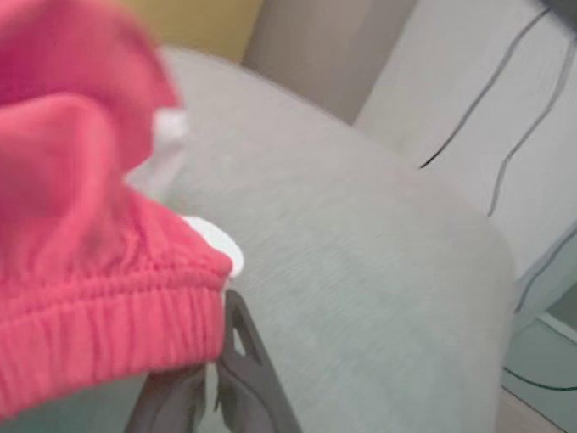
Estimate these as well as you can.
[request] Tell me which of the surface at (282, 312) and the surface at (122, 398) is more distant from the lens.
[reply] the surface at (282, 312)
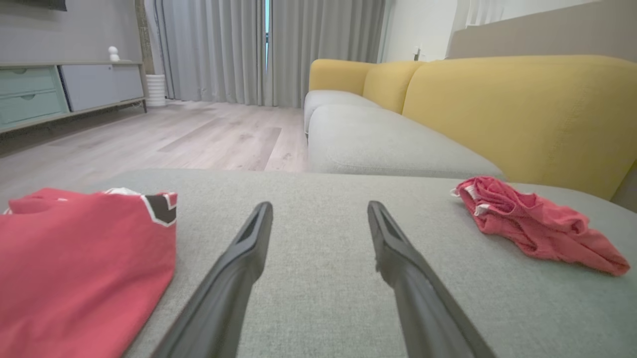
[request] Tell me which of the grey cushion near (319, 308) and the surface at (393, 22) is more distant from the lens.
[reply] the surface at (393, 22)
